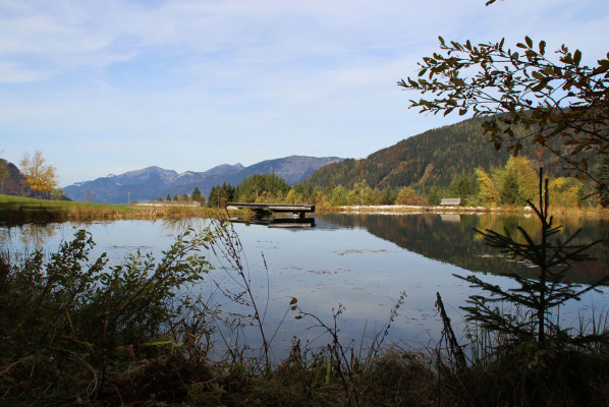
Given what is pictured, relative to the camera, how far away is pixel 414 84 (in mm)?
2833

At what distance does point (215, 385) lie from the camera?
8.19 feet

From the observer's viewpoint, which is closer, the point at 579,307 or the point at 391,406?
the point at 391,406

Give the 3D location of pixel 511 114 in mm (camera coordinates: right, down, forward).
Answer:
(1267, -544, 2527)

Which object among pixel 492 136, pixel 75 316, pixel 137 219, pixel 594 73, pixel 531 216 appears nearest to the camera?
pixel 594 73

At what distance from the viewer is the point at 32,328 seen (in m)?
3.12

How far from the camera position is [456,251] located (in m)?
12.1

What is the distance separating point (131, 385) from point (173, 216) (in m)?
25.7

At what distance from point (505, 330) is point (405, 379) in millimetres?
875

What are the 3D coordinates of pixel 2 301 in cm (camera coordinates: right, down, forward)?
(-271, 88, 372)

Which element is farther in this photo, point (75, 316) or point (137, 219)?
point (137, 219)

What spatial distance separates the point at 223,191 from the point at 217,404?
206 feet

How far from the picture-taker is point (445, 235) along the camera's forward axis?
1735 centimetres

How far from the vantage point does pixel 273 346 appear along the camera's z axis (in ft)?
14.2

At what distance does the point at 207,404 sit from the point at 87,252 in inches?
110

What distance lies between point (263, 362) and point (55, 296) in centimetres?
219

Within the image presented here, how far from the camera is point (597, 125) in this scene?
274 cm

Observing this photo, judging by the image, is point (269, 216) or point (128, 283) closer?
point (128, 283)

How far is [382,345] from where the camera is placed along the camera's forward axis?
4.42 m

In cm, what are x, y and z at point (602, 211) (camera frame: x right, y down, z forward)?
(2601, 67, 3609)

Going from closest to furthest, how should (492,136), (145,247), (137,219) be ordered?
(492,136), (145,247), (137,219)

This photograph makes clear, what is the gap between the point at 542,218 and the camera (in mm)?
2719

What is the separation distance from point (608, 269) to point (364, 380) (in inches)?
329
